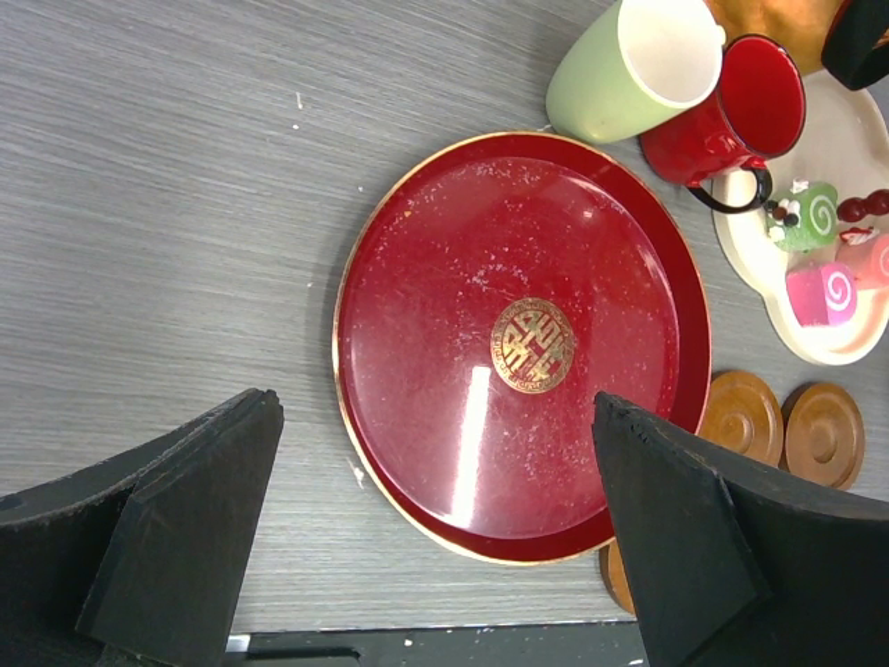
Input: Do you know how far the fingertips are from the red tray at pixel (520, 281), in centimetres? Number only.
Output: 26.3
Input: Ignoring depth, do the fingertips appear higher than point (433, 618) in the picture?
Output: yes
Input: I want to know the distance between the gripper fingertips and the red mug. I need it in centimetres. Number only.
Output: 41.0
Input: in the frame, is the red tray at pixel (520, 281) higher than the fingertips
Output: yes
